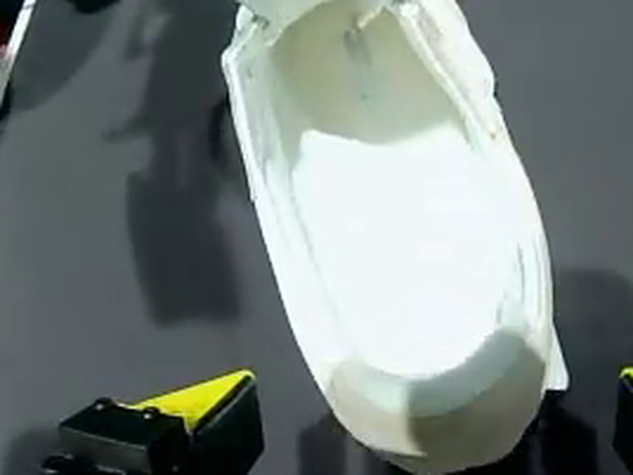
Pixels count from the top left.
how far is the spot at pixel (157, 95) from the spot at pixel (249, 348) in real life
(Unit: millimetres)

around 185 mm

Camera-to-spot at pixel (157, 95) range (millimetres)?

around 322 mm

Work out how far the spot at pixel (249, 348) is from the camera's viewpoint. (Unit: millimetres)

around 241 mm

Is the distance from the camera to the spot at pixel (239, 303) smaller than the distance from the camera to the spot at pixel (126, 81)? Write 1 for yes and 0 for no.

1

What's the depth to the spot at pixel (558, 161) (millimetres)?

around 217 mm

